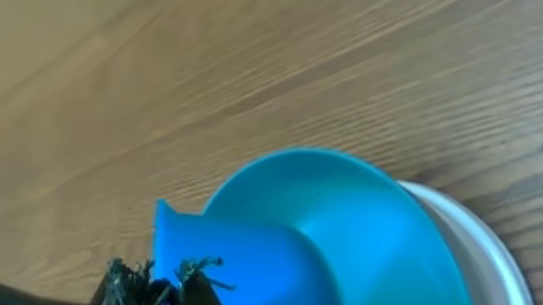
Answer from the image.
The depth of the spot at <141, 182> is 21.1 inches.
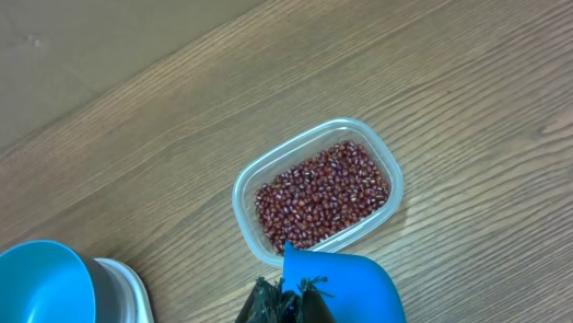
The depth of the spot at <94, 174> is 20.2 inches.
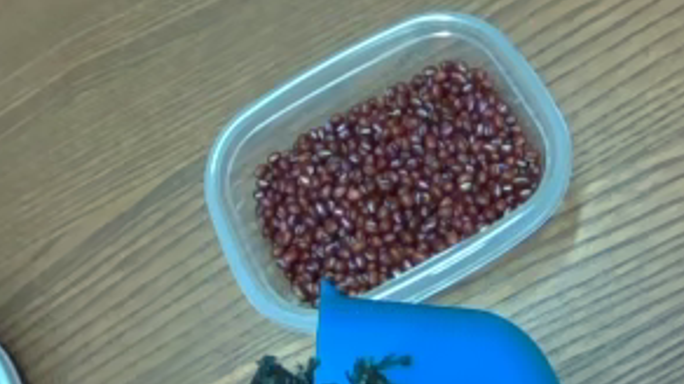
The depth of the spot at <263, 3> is 18.4 inches.
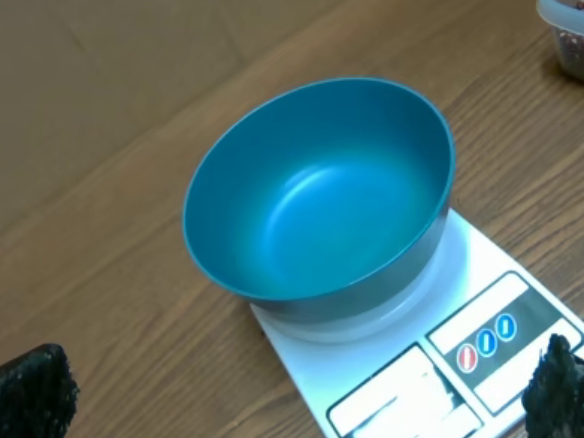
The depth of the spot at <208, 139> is 20.9 inches.
